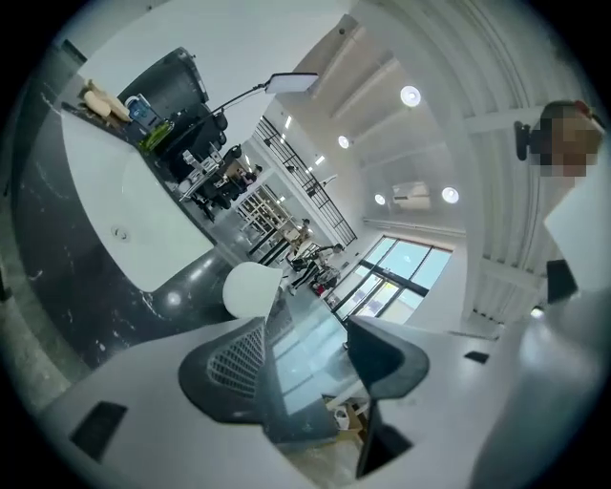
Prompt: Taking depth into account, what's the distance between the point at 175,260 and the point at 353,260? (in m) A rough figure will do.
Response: about 6.8m

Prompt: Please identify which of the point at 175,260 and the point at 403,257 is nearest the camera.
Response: the point at 175,260

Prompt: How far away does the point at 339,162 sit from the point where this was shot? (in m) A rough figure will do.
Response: about 6.2m

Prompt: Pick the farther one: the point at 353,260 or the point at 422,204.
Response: the point at 353,260

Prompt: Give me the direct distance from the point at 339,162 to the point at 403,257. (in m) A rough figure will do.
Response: about 5.1m

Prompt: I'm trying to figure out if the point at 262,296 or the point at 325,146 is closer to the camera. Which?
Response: the point at 262,296

